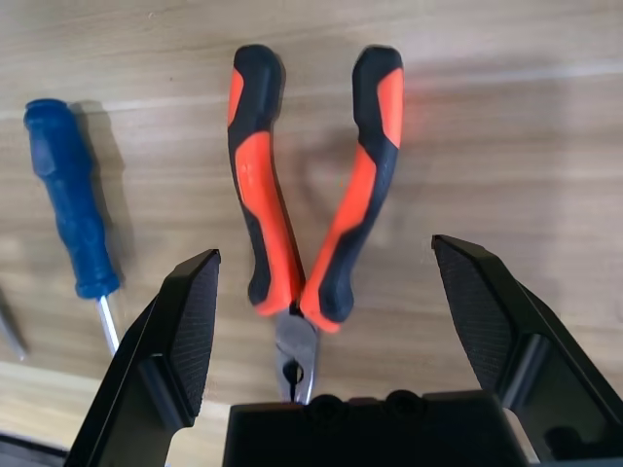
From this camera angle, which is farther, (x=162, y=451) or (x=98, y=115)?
(x=98, y=115)

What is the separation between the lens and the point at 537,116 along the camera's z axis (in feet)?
0.40

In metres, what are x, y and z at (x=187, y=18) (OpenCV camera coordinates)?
(-0.046, -0.083, 0.147)

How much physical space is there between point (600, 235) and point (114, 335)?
214 millimetres

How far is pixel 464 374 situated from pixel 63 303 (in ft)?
0.68

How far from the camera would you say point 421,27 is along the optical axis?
0.409ft

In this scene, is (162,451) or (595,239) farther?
(595,239)

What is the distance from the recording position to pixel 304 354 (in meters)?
0.16

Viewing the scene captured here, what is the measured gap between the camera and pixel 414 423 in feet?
0.20

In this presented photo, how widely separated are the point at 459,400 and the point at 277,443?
3.2cm

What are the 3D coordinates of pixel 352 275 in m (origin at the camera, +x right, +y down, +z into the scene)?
(0.019, 0.017, 0.153)

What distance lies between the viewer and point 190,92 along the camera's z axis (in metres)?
0.16

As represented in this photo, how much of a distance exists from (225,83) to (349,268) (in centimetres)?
8.6

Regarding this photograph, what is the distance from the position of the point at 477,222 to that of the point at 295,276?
0.07 meters

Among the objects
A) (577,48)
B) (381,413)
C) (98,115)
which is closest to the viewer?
(381,413)

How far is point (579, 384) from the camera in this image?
0.07 meters

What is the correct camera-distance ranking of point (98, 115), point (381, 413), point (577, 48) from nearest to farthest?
1. point (381, 413)
2. point (577, 48)
3. point (98, 115)

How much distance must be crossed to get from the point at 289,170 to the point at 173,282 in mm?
69

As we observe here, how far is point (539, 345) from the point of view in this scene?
0.08 metres

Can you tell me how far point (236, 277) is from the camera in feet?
0.56

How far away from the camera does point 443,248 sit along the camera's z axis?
0.12 metres

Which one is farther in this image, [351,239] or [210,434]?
[210,434]

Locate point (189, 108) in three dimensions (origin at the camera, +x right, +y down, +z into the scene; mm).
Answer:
(-48, -51, 158)
